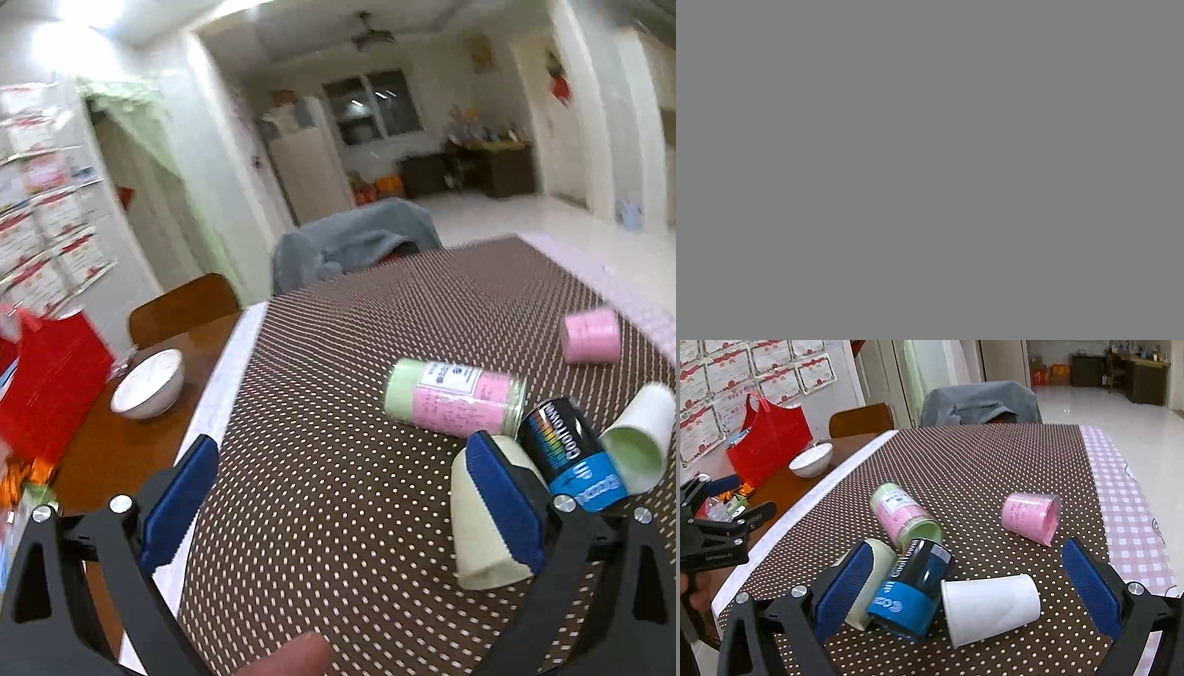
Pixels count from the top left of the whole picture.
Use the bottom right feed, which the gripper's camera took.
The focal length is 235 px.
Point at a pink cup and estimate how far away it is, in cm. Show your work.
Pixel: (1032, 516)
Edges: (1023, 537), (1037, 493)
Size in the image = √((1037 - 1023)² + (537 - 493)²) = 46 px
Actual size ≈ 5.9 cm
Depth = focal length · actual size / size in the image = 235 · 5.9 / 46 = 30.1 cm
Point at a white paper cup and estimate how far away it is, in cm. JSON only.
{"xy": [992, 607], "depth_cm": 18.3}
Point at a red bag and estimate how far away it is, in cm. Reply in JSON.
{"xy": [769, 438], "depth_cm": 70.8}
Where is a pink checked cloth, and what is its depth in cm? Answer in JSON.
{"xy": [1127, 506], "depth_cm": 32.1}
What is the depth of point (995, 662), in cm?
17.8
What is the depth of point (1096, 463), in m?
0.44
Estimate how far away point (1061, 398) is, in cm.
339.6
